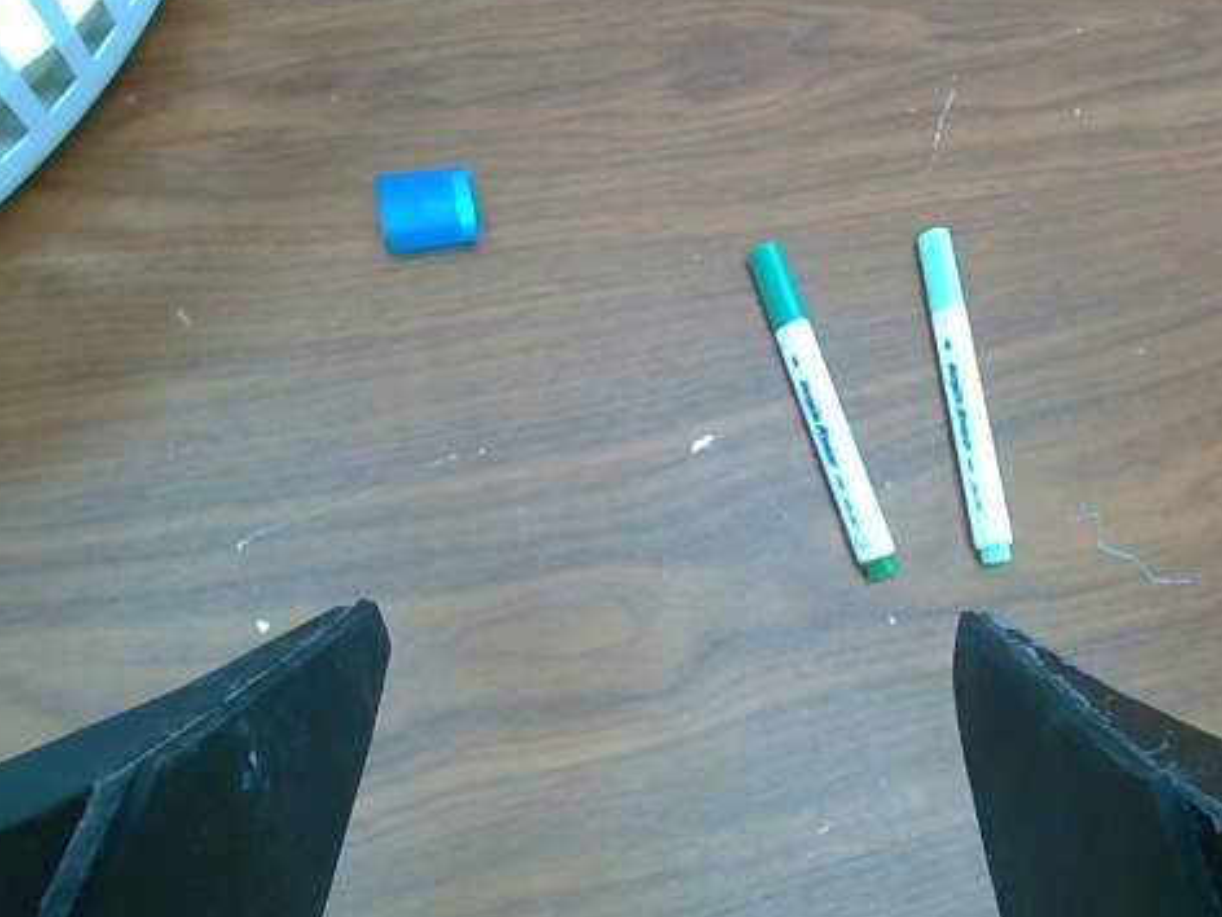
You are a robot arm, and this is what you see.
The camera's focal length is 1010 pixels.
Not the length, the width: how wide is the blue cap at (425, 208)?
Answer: 3.1 centimeters
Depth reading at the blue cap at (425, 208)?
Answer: 32.8 centimeters
